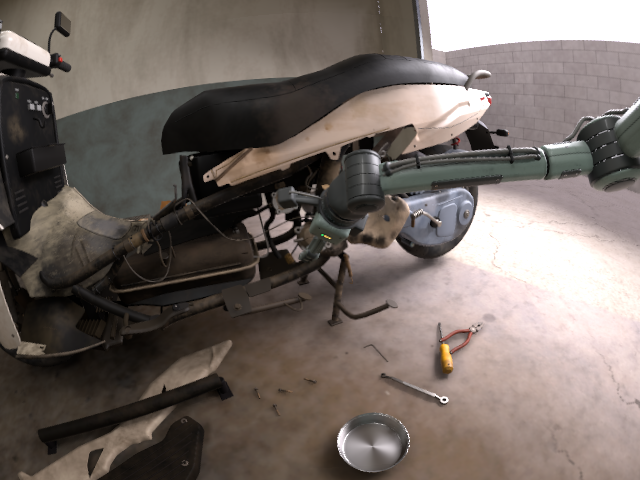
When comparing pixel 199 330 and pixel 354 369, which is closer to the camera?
pixel 354 369

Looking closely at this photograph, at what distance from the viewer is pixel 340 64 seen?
68.6 cm

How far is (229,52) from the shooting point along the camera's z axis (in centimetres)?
213.6

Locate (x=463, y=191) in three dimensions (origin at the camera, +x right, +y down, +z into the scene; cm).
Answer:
(53.6, -18.1, 98.2)

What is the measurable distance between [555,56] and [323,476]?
20.122 feet

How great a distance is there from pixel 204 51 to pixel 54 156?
2.09 m

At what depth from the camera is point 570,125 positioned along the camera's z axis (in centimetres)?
338.2

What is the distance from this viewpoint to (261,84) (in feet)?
2.10

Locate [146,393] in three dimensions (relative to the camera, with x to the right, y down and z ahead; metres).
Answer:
(-0.482, 0.426, 0.626)

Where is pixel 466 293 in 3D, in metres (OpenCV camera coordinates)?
(0.566, 0.207, 1.009)

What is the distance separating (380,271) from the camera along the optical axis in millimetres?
1225

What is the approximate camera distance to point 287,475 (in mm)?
457

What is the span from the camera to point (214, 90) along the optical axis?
24.62 inches

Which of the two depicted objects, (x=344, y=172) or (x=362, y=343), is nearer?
(x=344, y=172)

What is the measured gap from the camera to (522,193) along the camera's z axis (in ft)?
7.67

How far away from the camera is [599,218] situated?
1.63m

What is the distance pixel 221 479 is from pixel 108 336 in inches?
17.84

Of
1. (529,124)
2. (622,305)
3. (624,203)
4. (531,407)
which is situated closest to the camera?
(531,407)

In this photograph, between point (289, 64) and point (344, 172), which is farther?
point (289, 64)

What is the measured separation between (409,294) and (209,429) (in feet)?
2.68

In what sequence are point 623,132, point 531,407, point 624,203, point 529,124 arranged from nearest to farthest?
point 623,132, point 531,407, point 624,203, point 529,124

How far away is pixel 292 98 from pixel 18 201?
2.421 feet

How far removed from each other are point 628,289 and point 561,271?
40.5 cm
